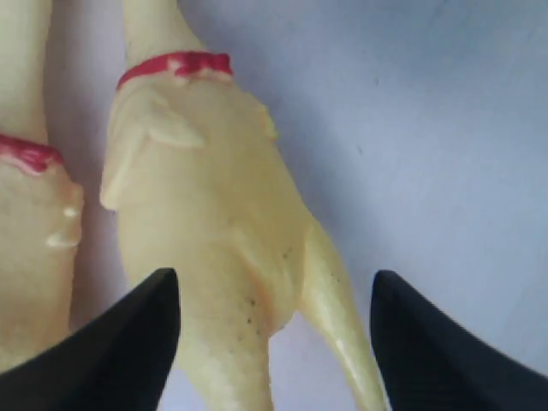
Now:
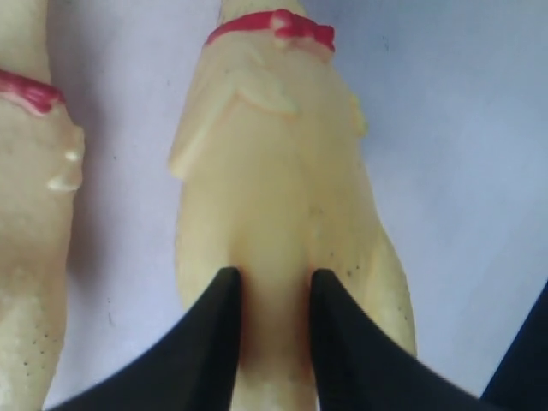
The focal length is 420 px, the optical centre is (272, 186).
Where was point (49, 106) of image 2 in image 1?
[44, 165]
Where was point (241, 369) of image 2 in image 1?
moved
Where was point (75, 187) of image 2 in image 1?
[74, 244]
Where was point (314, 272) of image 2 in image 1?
moved
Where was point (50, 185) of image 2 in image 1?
[48, 242]
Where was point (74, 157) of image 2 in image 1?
[72, 213]
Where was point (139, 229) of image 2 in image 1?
hidden
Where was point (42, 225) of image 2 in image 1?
[41, 282]
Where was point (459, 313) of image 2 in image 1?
hidden
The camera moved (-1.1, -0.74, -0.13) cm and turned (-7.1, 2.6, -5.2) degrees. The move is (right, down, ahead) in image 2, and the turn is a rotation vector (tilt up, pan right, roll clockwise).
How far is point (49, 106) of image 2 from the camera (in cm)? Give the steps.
In image 1: (44, 165)
Lens distortion: small
Without the rotation = (44, 165) rotated by (7.1, -2.6, 5.2) degrees = (20, 88)
Parallax in x = 20 − 49 = -29 px
Pixels from centre = 20 − 272 = -252 px
Depth = (focal length × move right − pixels from centre × move ahead) / parallax = (420 × (-1.1) − (-252) × (-0.13)) / (-29) = (-462 − 32.76) / (-29) = -494.76 / (-29) = 17.1 cm
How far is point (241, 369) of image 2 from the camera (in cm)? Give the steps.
In image 1: it moved, so can't triangulate
Depth by eye ≈ 10.9 cm
